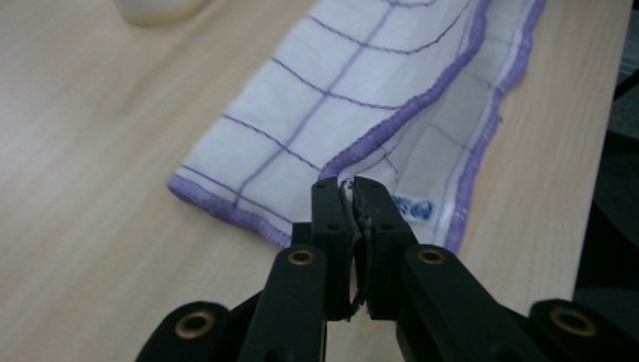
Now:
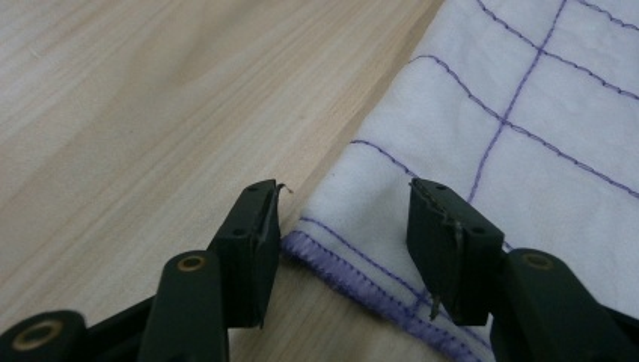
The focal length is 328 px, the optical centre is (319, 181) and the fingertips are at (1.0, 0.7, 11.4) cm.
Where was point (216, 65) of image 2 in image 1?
[149, 98]
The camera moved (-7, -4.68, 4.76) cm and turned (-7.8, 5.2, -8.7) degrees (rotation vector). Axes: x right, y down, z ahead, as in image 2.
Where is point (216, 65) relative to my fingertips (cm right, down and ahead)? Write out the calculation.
Same point in image 1: (149, 98)
Lens distortion: small
Corrected for the turn = (149, 98) rotated by (7.8, -5.2, 8.7) degrees = (119, 12)
Shift in x = 119 − 216 = -97 px
Pixels from centre = 119 − 319 = -200 px
Depth = (focal length × move right − pixels from centre × move ahead) ÷ shift = (328 × (-7) − (-200) × 4.76) ÷ (-97) = (-2296 − (-952)) ÷ (-97) = -1344 ÷ (-97) = 13.9 cm
Right of the camera = (x − centre x) × depth ÷ focal length = (216 − 319) × 13.9 ÷ 328 = -4.4 cm
Down from the camera = (y − centre y) × depth ÷ focal length = (65 − 181) × 13.9 ÷ 328 = -4.9 cm
From the fingertips = (right, down, depth) − fingertips = (-4.4, -4.9, 13.9) − (1.0, 0.7, 11.4) = (-5.4, -5.6, 2.5) cm
Between the fingers? no
